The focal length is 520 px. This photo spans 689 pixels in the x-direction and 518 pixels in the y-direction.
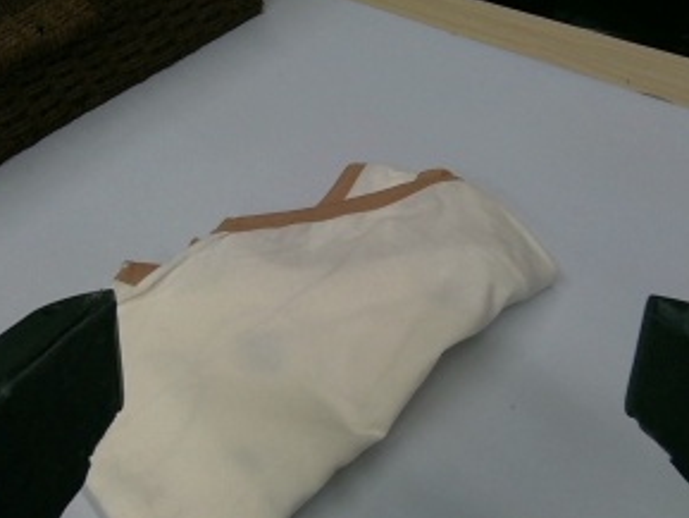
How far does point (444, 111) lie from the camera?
358 millimetres

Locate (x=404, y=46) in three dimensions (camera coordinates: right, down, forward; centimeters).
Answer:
(4.6, -16.6, 41.0)

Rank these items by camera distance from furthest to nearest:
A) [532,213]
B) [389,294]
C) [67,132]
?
1. [67,132]
2. [532,213]
3. [389,294]

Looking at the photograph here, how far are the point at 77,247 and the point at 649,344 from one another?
303 mm

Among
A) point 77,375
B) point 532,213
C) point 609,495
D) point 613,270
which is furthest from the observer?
point 532,213

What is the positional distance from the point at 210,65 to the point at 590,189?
29.6 centimetres

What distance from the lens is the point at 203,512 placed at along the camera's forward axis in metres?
0.196

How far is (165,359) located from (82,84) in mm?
244

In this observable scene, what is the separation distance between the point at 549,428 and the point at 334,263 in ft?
0.399

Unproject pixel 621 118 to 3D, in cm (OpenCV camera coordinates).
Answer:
(17.7, -9.0, 34.0)

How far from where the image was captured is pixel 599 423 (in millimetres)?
222

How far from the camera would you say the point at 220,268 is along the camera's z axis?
0.873 feet

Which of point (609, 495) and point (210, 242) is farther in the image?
point (210, 242)

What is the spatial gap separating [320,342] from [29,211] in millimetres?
219

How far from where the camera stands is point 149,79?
0.408 meters

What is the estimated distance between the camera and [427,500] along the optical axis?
0.206m

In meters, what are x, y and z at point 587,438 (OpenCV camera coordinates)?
(0.101, 0.075, 0.218)

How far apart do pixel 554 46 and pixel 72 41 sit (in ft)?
1.222

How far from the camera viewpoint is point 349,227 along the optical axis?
0.275m

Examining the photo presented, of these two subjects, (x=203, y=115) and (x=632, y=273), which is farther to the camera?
(x=203, y=115)

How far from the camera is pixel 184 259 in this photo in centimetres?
27.2

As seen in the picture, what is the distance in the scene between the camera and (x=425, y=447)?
21.9 centimetres

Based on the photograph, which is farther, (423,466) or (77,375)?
(423,466)
